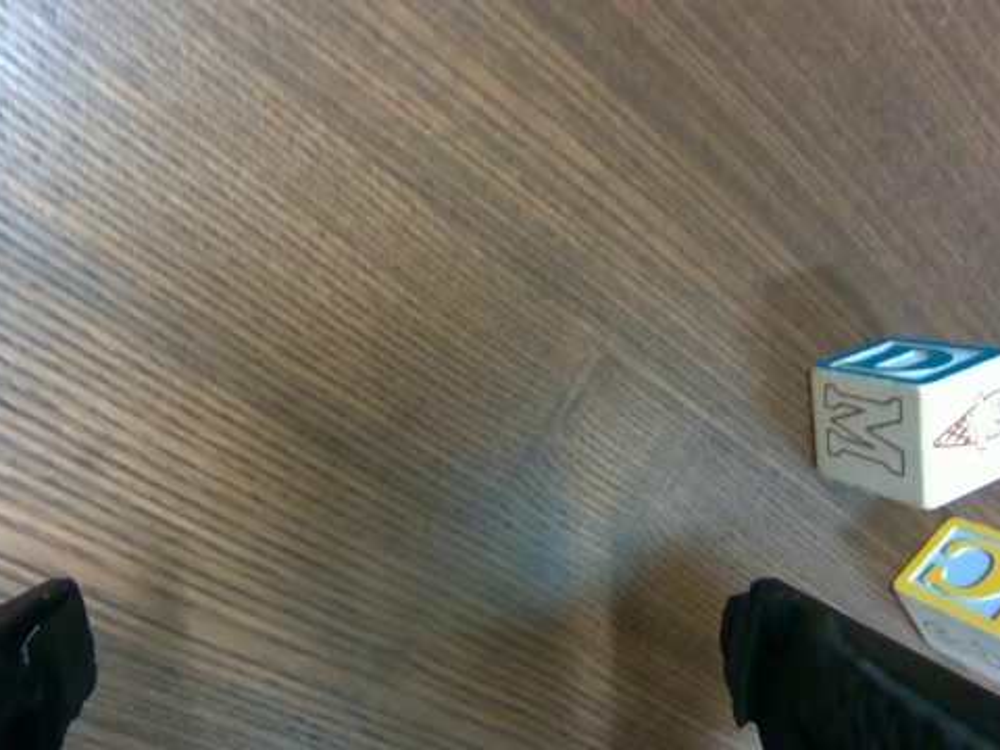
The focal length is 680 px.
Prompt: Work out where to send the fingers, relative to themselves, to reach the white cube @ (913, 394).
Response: 4.3 in to the right; 0.2 in up; 2.4 in forward.

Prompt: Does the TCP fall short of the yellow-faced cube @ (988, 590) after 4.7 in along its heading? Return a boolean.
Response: False

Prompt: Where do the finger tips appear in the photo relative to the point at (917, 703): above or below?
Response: Above.

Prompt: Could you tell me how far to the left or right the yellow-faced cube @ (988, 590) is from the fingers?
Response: 6.0 in to the right.

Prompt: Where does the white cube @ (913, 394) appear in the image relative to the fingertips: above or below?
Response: Above.

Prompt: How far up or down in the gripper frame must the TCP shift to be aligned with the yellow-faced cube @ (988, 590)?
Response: 2.3 in down.

